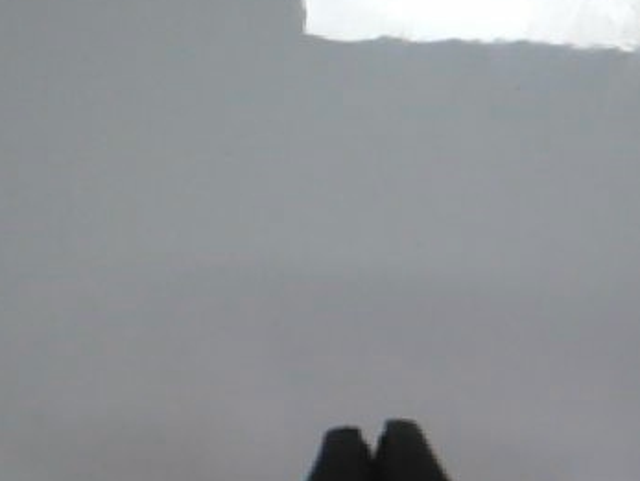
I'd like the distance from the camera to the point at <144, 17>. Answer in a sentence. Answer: The distance from the camera to the point at <144, 17> comes out to 13.4 inches.
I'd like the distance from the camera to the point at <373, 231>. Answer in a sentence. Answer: The distance from the camera to the point at <373, 231> comes out to 12.7 inches.
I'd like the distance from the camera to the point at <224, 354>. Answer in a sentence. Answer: The distance from the camera to the point at <224, 354> comes out to 12.7 inches.
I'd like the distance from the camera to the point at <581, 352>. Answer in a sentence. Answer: The distance from the camera to the point at <581, 352> comes out to 12.1 inches.
